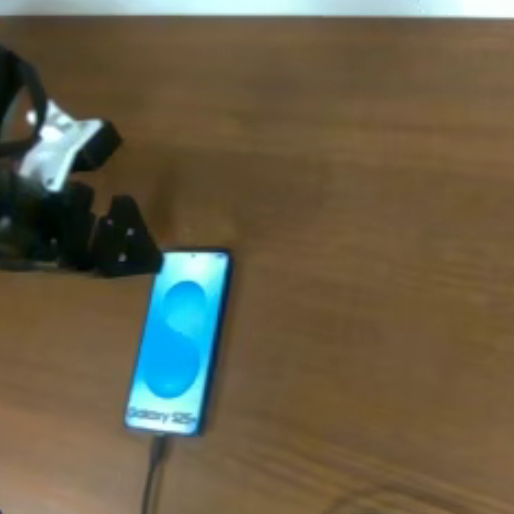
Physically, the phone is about 0.157 metres in length.
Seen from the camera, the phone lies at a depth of 0.608 metres.
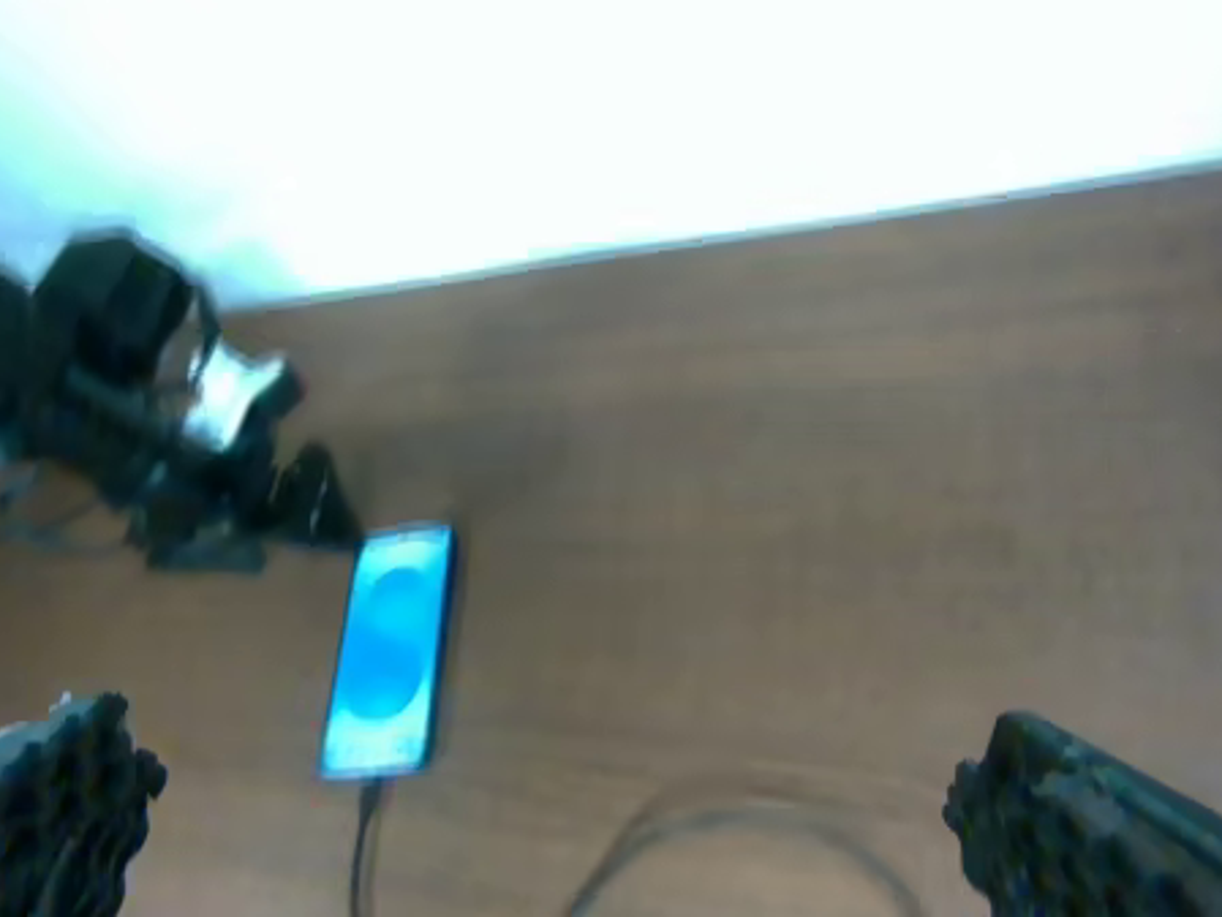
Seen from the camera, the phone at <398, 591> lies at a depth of 0.584 metres.
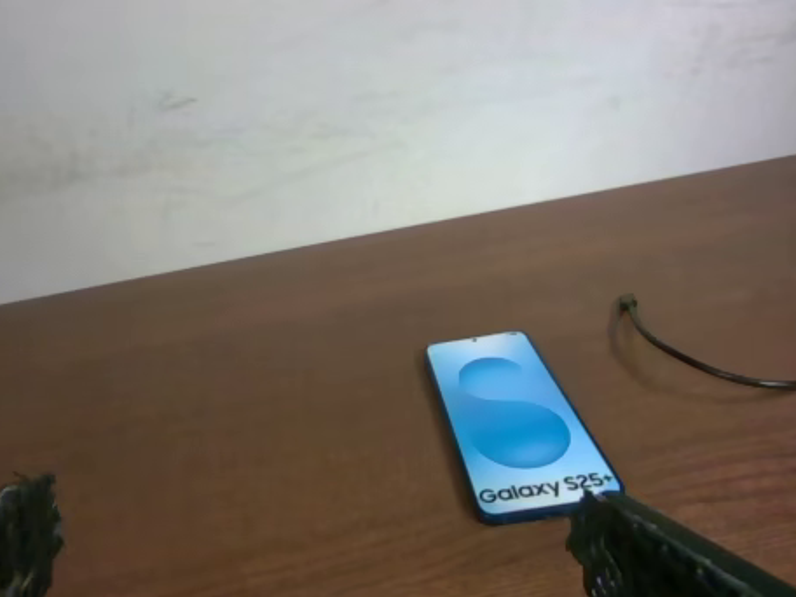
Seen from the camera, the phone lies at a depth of 0.310 metres.
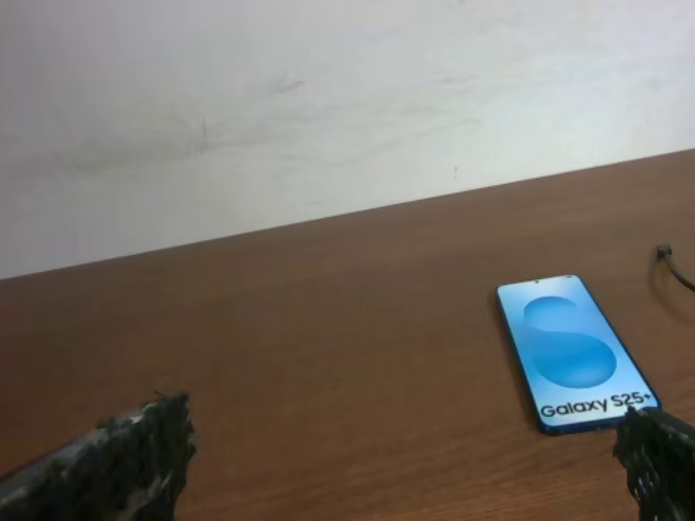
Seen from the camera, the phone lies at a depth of 0.310 metres.
